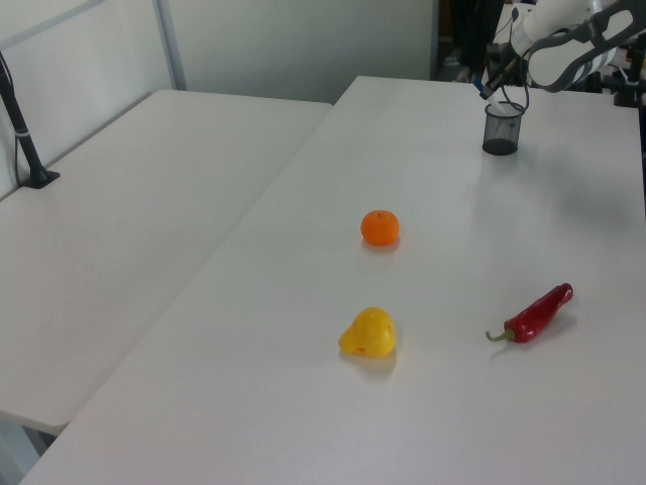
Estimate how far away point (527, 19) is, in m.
1.210
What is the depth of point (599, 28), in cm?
101.4
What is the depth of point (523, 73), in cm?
130.3
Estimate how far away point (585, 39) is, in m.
1.038
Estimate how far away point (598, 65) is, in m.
1.135
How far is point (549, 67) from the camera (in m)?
1.101
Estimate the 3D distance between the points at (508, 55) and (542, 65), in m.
0.189
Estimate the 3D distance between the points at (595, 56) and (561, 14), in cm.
14.0
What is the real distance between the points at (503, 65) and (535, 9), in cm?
14.6
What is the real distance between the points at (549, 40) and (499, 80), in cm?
23.0
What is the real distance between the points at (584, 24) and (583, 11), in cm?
10.4
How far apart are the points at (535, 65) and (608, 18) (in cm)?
15.0
